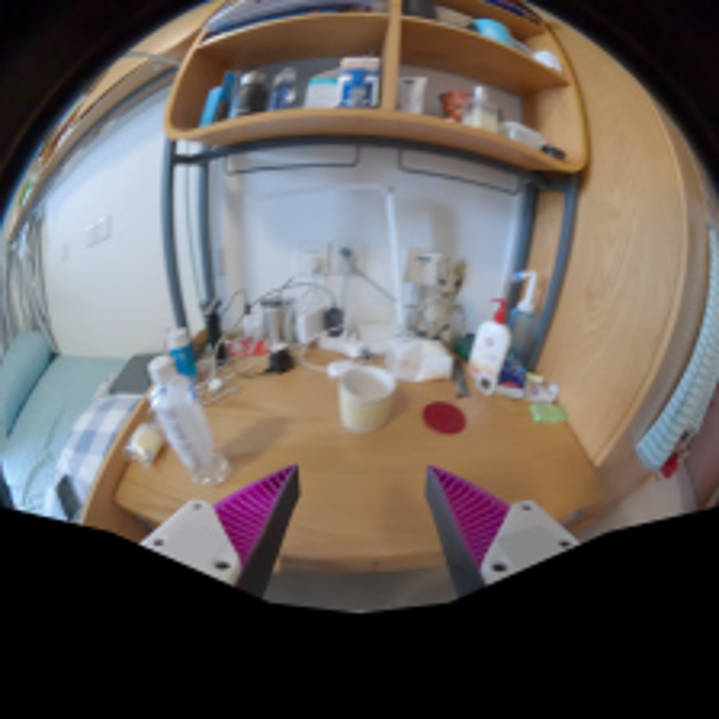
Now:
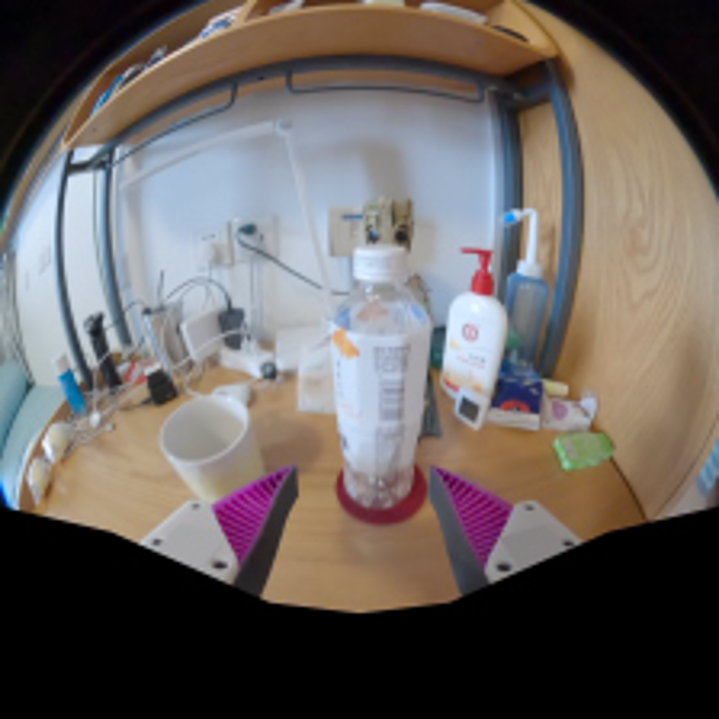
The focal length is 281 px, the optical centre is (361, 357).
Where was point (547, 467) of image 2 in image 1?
[526, 417]
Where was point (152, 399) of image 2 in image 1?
[275, 369]
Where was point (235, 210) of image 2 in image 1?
[335, 235]
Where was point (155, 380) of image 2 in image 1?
[280, 355]
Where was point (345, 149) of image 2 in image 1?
[419, 205]
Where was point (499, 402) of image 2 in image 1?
[501, 382]
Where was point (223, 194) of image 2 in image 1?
[326, 221]
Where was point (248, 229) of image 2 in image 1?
[346, 252]
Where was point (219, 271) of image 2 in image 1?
[318, 277]
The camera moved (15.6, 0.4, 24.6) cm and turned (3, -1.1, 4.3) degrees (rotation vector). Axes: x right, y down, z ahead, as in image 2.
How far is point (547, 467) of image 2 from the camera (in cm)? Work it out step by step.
Same point in image 1: (526, 417)
Lens distortion: too large to triangulate
Depth: about 23.8 cm
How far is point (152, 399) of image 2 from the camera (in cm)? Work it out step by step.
Same point in image 1: (275, 369)
Lens distortion: too large to triangulate
Depth: about 34.3 cm
